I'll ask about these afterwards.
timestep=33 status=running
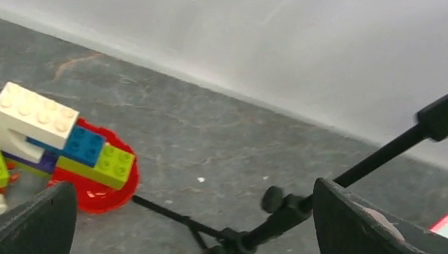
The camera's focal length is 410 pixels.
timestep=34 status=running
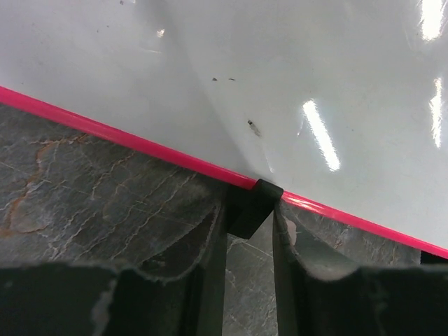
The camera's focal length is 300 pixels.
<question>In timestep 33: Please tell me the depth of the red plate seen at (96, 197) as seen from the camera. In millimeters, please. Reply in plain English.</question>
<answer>Roughly 375 millimetres.</answer>
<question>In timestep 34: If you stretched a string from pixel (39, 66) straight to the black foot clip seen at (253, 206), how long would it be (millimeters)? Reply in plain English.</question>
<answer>Close to 100 millimetres.</answer>
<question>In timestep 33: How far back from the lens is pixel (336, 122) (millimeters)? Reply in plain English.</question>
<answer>Its depth is about 686 millimetres.</answer>
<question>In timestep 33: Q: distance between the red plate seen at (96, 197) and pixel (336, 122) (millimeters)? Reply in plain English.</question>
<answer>442 millimetres</answer>
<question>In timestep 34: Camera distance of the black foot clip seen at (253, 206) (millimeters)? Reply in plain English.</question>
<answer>140 millimetres, roughly.</answer>
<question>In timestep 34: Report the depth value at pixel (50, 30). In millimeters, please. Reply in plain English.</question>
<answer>Roughly 112 millimetres from the viewpoint.</answer>
